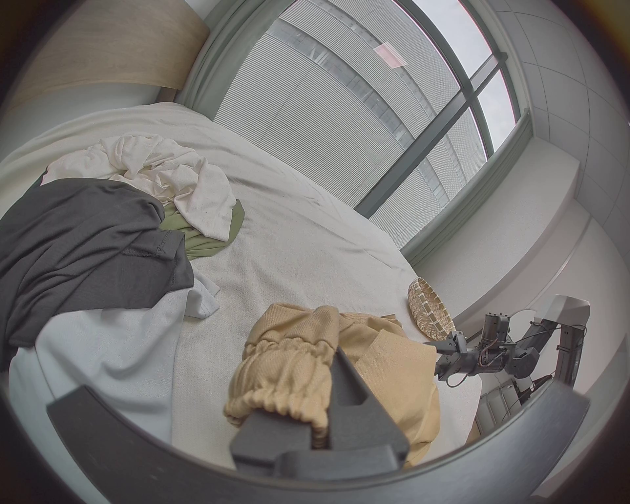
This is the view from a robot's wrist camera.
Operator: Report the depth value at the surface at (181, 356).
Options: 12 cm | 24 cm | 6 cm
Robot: 12 cm
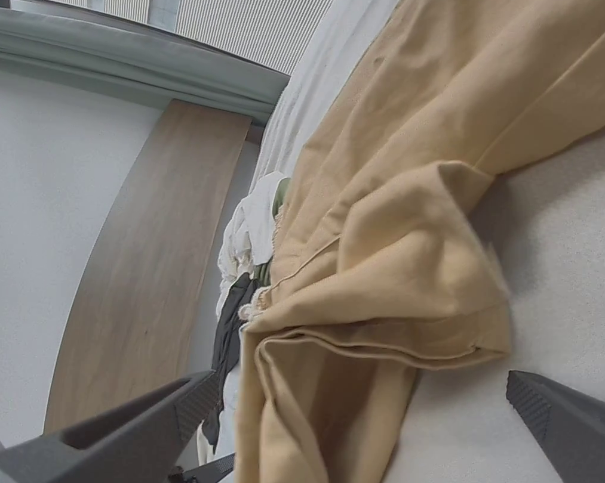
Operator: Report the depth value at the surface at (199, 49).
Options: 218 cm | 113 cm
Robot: 113 cm
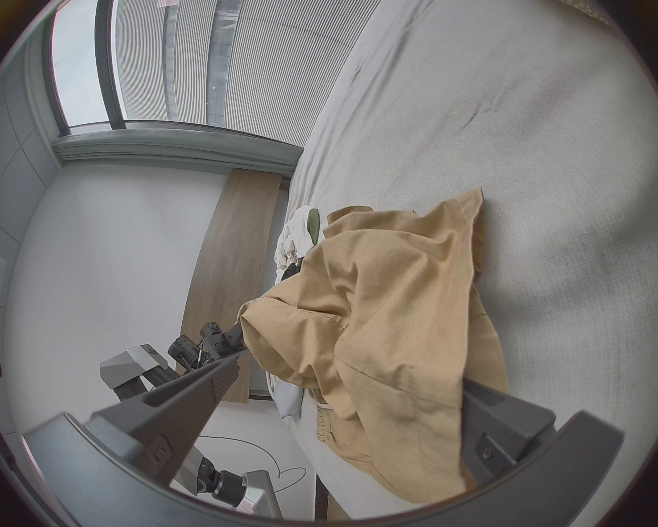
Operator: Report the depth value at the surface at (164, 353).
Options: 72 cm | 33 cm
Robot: 72 cm
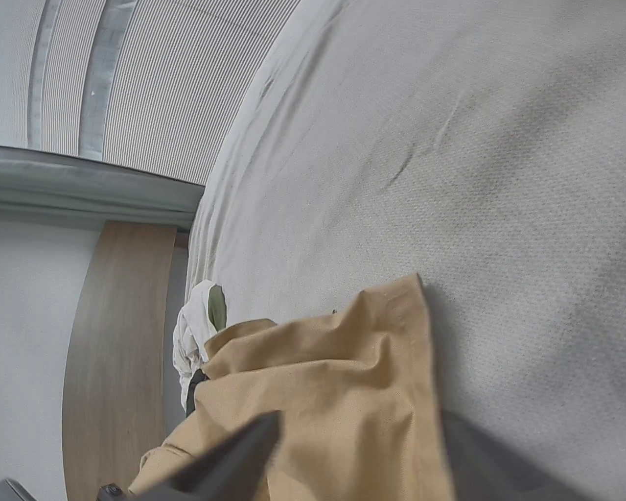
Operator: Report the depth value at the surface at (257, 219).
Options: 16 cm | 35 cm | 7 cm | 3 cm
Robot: 35 cm
